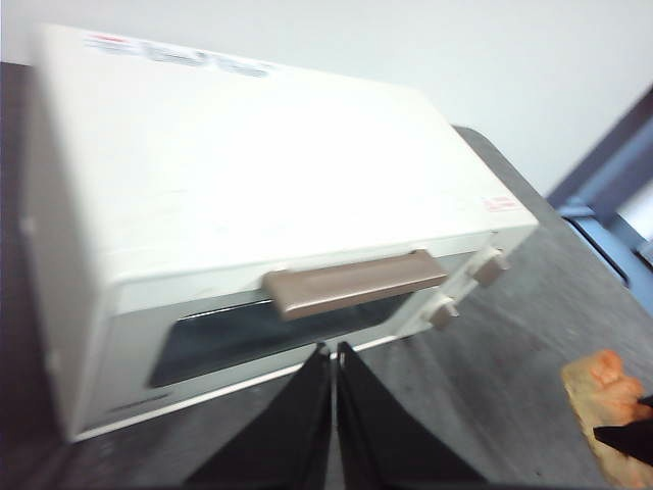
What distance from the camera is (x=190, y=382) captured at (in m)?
0.333

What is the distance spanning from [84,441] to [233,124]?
250 mm

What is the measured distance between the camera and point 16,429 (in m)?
0.321

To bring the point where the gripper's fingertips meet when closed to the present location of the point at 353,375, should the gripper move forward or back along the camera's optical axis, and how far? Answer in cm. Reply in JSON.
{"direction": "back", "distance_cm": 2.5}

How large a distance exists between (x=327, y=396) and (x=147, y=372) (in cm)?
22.5

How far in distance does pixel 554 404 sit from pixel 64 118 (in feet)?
1.967

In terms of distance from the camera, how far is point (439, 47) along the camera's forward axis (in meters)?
0.889

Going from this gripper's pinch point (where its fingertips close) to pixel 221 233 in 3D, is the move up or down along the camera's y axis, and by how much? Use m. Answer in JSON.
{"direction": "up", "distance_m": 0.036}

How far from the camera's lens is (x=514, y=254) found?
81.1cm

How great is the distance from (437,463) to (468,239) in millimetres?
315

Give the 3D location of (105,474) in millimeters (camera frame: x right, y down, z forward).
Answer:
(-160, 160, 326)

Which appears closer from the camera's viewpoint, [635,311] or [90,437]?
[90,437]

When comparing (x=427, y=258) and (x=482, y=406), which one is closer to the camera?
(x=427, y=258)

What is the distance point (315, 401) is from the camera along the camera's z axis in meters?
0.088

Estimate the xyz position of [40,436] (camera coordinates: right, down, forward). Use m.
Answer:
(-0.205, 0.133, 0.324)

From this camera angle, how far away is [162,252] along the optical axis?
0.220m

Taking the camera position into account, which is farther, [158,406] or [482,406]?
[482,406]

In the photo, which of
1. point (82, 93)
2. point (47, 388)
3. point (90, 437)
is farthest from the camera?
point (47, 388)

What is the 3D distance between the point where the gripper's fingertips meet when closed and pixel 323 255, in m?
0.154

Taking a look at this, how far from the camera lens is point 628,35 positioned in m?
1.191

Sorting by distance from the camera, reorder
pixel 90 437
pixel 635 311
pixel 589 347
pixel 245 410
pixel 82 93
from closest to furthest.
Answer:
pixel 82 93, pixel 90 437, pixel 245 410, pixel 589 347, pixel 635 311

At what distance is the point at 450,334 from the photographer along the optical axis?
0.589 metres

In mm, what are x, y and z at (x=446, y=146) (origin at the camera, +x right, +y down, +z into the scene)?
(110, -97, 454)

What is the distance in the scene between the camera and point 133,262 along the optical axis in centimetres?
20.9

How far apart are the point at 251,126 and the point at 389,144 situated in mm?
131

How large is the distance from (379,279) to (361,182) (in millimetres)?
84

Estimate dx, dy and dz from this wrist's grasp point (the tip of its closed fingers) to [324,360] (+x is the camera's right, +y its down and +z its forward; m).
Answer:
(-0.003, -0.003, -0.015)
